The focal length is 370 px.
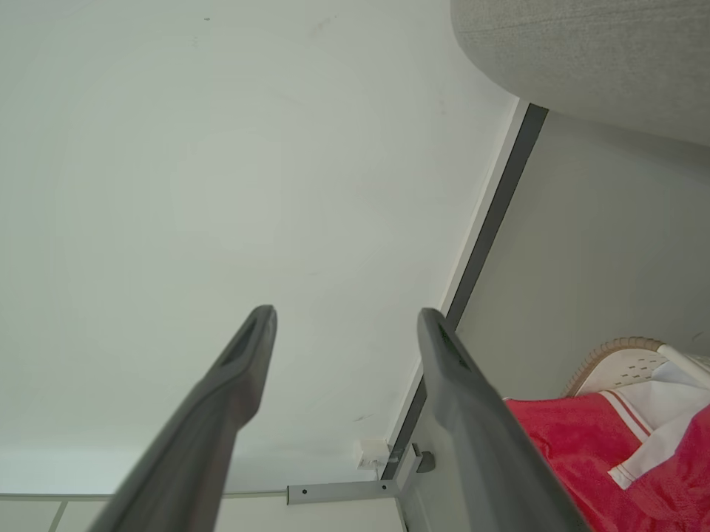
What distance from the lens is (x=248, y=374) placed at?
0.274 feet

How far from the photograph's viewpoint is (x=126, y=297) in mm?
728

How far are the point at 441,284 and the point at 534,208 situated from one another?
25.1 centimetres

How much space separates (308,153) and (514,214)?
1.407ft

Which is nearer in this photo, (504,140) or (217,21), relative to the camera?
(217,21)

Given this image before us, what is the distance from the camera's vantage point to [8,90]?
1.744 ft

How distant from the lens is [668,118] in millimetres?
228

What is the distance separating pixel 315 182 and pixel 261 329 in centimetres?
61.2

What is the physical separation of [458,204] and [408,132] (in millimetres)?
181

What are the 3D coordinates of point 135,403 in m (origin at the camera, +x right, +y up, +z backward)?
(-0.549, -0.343, -0.866)

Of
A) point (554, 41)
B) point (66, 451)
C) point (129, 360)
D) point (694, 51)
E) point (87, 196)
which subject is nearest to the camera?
point (694, 51)

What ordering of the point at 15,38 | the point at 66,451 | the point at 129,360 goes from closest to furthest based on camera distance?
the point at 15,38, the point at 129,360, the point at 66,451

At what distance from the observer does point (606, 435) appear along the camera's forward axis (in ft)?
1.20

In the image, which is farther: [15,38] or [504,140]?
[504,140]

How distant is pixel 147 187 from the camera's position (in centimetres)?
63.7

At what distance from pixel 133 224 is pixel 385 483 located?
907mm

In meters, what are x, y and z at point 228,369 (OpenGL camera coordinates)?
(-0.029, -0.024, -0.082)

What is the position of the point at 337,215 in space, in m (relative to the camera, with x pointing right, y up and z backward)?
(-0.035, 0.099, -0.721)

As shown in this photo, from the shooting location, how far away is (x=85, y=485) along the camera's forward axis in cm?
98.0

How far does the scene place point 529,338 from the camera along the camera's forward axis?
0.67 metres

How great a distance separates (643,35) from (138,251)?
2.488ft

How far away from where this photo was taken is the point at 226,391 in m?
0.08

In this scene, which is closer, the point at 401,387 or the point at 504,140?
the point at 504,140
